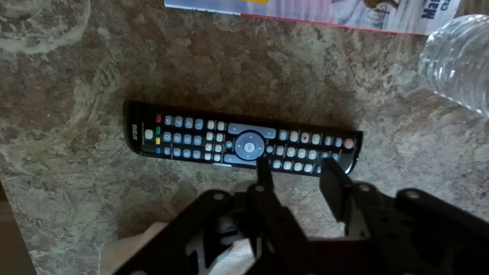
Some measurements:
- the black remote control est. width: 0.04 m.
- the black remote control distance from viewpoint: 0.23 m.
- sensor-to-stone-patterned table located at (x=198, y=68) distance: 0.24 m.
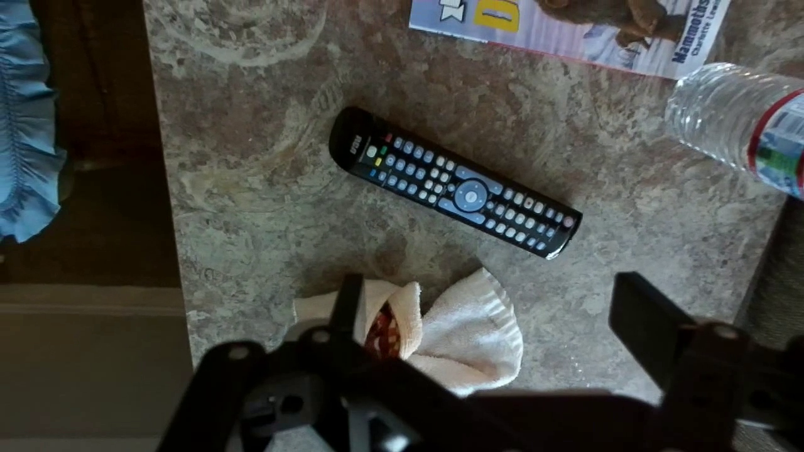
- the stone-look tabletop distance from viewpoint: 0.40 m.
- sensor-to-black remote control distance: 0.35 m.
